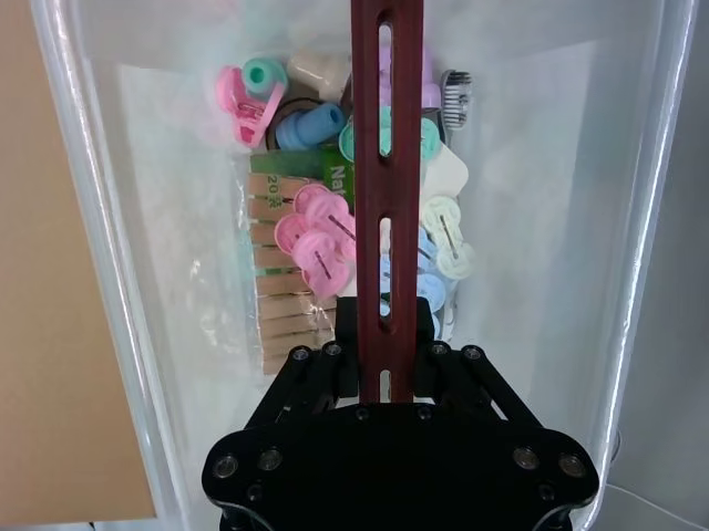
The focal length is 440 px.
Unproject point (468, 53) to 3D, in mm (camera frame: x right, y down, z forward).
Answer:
(70, -128, 259)

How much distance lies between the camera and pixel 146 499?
0.419m

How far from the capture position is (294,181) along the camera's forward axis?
0.874ft

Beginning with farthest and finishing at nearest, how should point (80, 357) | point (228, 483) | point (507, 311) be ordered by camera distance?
point (80, 357) > point (507, 311) > point (228, 483)

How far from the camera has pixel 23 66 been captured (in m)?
0.290

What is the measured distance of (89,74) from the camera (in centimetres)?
13.6

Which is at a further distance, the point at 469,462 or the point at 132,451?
the point at 132,451

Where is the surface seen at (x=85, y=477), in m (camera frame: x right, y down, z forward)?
(-0.249, 0.198, 0.403)

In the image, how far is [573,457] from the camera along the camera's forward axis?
108 mm

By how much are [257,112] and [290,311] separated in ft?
0.413

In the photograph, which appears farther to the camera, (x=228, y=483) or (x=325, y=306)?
(x=325, y=306)

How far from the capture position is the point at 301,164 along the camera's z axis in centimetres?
26.8

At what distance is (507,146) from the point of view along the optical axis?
26.6cm

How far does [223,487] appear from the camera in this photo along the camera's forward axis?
0.337 ft

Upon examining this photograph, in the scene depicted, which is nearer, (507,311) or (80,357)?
(507,311)

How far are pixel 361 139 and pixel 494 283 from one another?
0.199 meters

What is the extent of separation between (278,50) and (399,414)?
0.740 ft

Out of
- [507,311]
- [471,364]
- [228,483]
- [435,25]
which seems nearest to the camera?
[228,483]

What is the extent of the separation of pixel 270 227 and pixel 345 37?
123 millimetres

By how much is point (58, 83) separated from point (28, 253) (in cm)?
25.9

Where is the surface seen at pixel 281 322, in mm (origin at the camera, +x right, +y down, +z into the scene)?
(-46, 37, 287)

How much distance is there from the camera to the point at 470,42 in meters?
0.254

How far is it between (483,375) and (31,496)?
0.468 metres
